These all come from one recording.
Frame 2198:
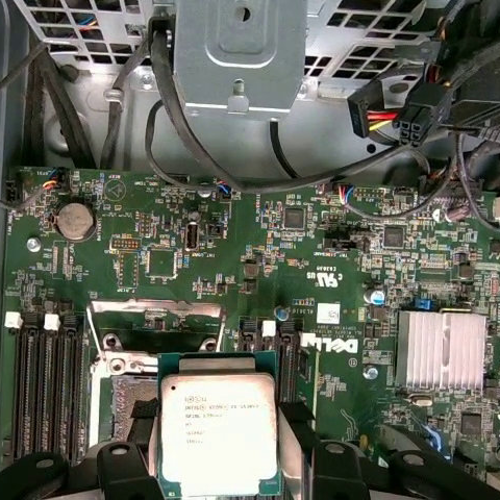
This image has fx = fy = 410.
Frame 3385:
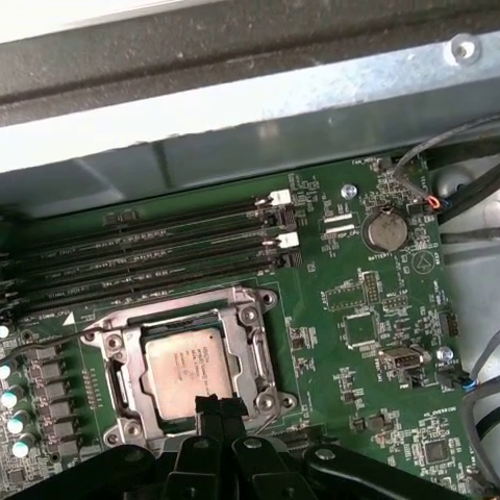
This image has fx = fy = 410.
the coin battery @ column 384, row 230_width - 23 millimeters
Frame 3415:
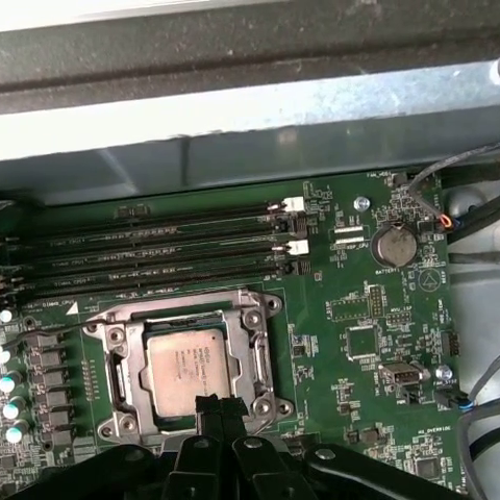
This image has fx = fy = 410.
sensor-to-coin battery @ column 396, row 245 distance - 209 millimeters
